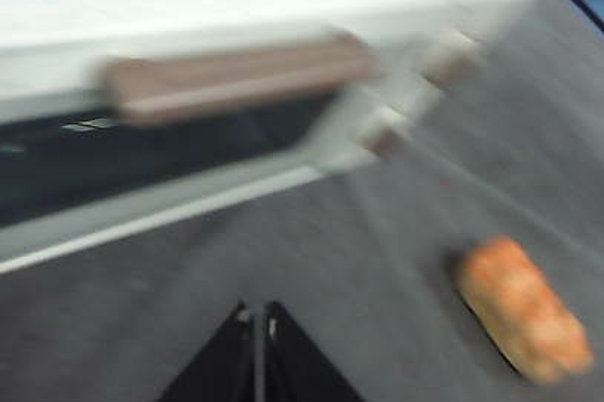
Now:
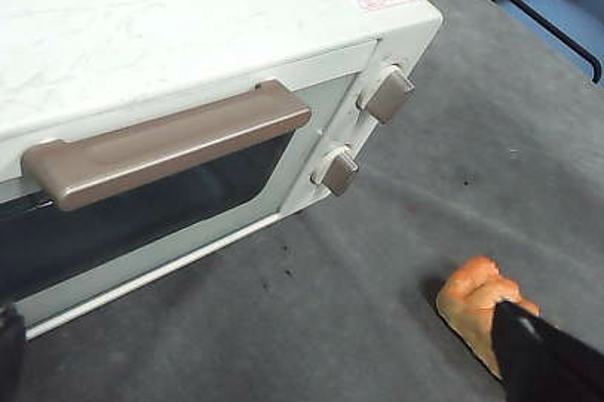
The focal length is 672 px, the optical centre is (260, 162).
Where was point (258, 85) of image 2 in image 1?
[329, 32]
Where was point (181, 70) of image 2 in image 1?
[261, 5]
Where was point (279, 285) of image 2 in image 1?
[306, 237]
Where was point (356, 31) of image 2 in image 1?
out of view
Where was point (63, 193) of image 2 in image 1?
[132, 109]
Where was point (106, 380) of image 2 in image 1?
[129, 300]
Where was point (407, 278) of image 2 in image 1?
[430, 250]
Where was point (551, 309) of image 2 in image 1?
[567, 304]
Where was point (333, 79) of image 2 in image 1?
[402, 40]
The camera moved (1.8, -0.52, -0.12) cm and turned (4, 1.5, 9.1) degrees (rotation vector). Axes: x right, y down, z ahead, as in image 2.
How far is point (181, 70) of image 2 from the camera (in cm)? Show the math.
In image 1: (261, 5)
Lens distortion: small
Without the rotation = (261, 5) rotated by (-4, -1.5, -9.1) degrees = (223, 57)
Disparity in x = 223 − 181 = 42 px
Pixels from centre = 223 − 260 = -37 px
Depth = (focal length × move right − pixels from centre × move ahead) / disparity = (672 × 1.8 − (-37) × (-0.12)) / 42 = (1209.6 − 4.44) / 42 = 1205.16 / 42 = 28.7 cm
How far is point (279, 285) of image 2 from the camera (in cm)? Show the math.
In image 1: (306, 237)
Lens distortion: small
Without the rotation = (306, 237) rotated by (-4, -1.5, -9.1) degrees = (304, 278)
Disparity in x = 304 − 279 = 25 px
Pixels from centre = 304 − 260 = 44 px
Depth = (focal length × move right − pixels from centre × move ahead) / disparity = (672 × 1.8 − 44 × (-0.12)) / 25 = (1209.6 − (-5.28)) / 25 = 1214.88 / 25 = 48.6 cm
